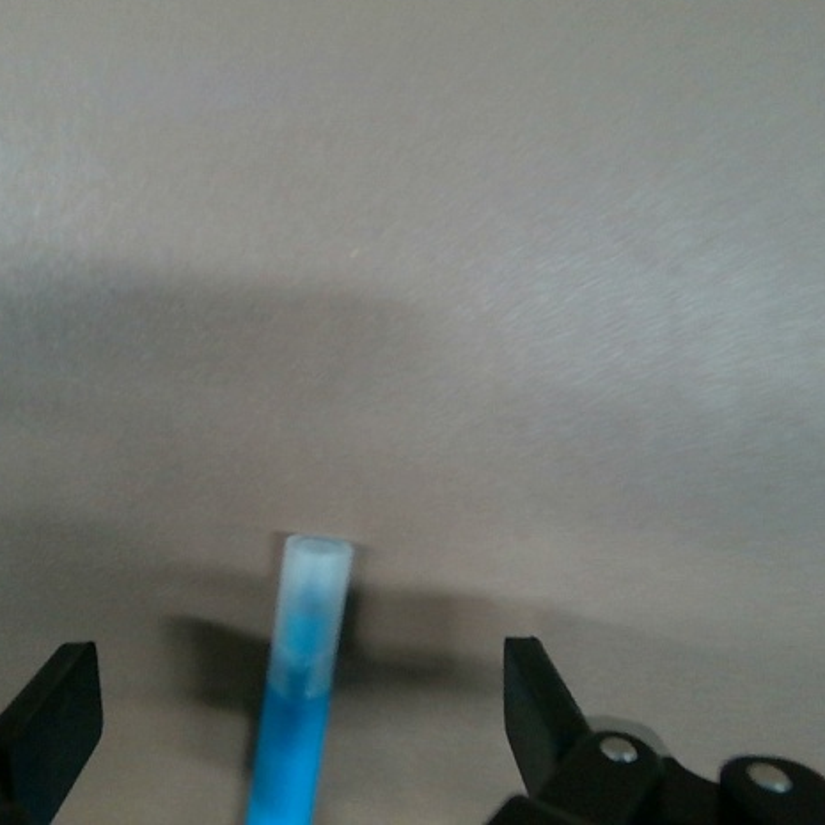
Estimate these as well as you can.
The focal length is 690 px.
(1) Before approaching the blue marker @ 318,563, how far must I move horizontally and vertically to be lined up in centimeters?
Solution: right: 0.4cm; up: 2.3cm
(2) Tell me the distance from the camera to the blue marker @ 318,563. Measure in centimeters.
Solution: 16.0cm
